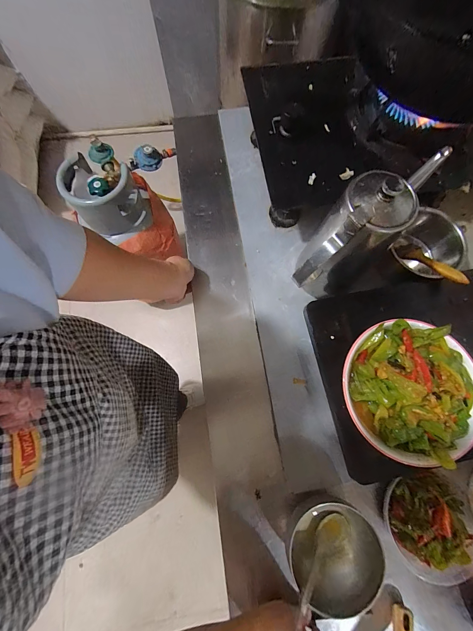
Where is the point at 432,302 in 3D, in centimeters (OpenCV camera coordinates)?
(36.4, -2.4, 50.5)

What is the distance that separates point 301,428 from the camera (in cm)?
45.6

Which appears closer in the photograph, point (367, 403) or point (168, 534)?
point (367, 403)

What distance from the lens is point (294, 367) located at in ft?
1.59

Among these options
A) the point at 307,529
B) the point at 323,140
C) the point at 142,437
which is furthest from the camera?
the point at 142,437

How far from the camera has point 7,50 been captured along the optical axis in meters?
1.15

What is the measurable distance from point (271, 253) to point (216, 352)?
0.41 meters

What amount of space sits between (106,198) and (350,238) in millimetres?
659

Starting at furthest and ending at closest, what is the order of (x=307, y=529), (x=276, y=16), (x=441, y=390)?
(x=276, y=16) > (x=307, y=529) > (x=441, y=390)

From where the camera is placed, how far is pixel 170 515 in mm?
1098

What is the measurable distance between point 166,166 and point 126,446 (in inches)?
49.63

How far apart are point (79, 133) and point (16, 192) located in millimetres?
1765

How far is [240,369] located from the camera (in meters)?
0.83

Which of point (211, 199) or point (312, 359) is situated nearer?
point (312, 359)

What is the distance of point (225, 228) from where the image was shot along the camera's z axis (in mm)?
561

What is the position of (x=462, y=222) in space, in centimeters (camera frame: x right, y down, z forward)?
(47.6, -19.6, 57.1)

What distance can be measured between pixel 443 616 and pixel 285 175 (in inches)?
29.35

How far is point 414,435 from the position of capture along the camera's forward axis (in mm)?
350

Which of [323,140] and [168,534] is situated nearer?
[323,140]

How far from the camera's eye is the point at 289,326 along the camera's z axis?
0.50 meters

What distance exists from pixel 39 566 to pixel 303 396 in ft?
1.24

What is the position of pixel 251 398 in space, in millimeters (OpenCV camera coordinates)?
(45, 249, 814)

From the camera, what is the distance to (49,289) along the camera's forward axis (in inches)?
9.66
